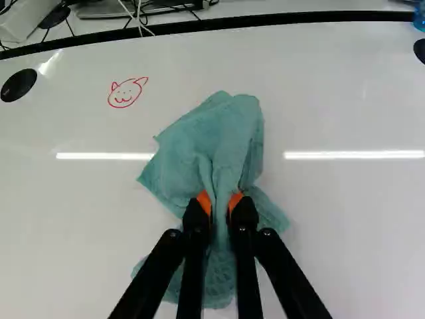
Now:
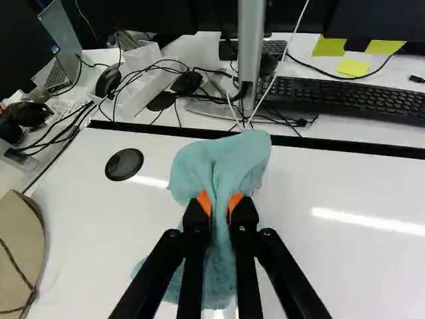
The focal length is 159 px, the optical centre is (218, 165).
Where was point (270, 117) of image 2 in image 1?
[167, 5]
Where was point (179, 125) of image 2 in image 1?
[72, 35]
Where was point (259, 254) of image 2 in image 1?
on the gripper
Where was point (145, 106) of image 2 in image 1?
[38, 26]
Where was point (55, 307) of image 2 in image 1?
out of view
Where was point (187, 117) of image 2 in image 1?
[81, 26]
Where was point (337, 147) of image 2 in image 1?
[236, 24]
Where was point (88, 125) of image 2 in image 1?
out of view
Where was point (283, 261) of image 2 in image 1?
on the gripper
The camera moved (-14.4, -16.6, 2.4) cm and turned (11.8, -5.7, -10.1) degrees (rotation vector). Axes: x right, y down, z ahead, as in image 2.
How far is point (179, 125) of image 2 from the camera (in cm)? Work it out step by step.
In image 1: (72, 35)
Lens distortion: too large to triangulate
Depth ~ 41.3 cm
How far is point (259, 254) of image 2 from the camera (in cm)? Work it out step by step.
In image 1: it moves with the camera, so can't triangulate
Depth ~ 12.0 cm
